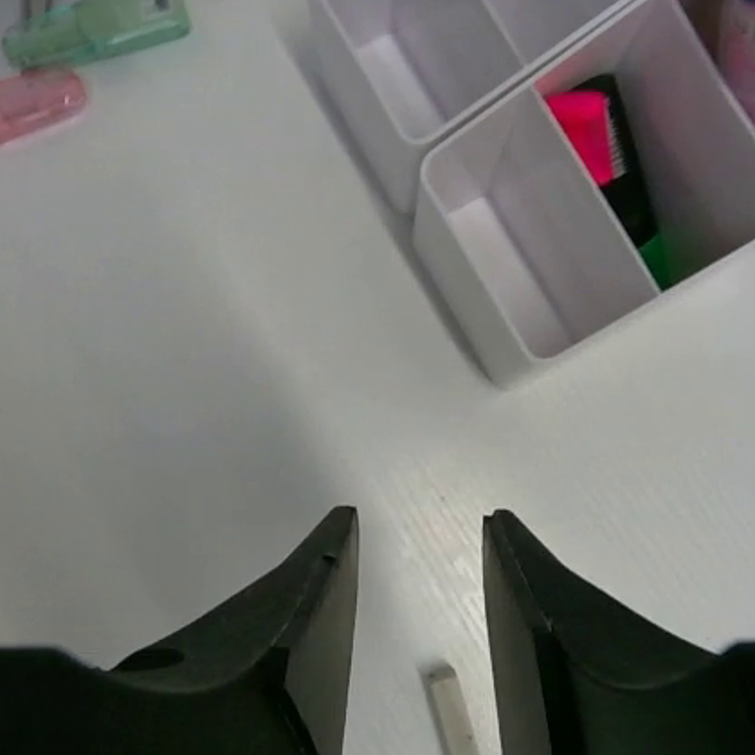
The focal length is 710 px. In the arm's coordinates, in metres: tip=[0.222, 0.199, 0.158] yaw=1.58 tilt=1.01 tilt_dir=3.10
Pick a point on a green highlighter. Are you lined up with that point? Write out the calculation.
Green highlighter: at (137, 17)
Spot straight below the gripper: (392, 524)
Gap right in the picture ~ -0.120 m
Gap up in the picture ~ 0.236 m
Picture right, in the arm's axes = (cos(yaw), sin(yaw)) = (cos(1.58), sin(1.58)) = (-0.009, 1.000)
Picture up, in the arm's axes = (-sin(yaw), cos(yaw)) = (-1.000, -0.009)
Move = gap right * picture right + gap up * picture up = -0.120 * (-0.009, 1.000) + 0.236 * (-1.000, -0.009) = (-0.235, -0.122) m
Goal = tip + move = (0.222, 0.199) + (-0.235, -0.122) = (-0.013, 0.077) m
Length of the move = sqrt((-0.235)**2 + (-0.122)**2) = 0.265 m
Lined up (within 0.02 m)? 0.265 >= 0.02, so no
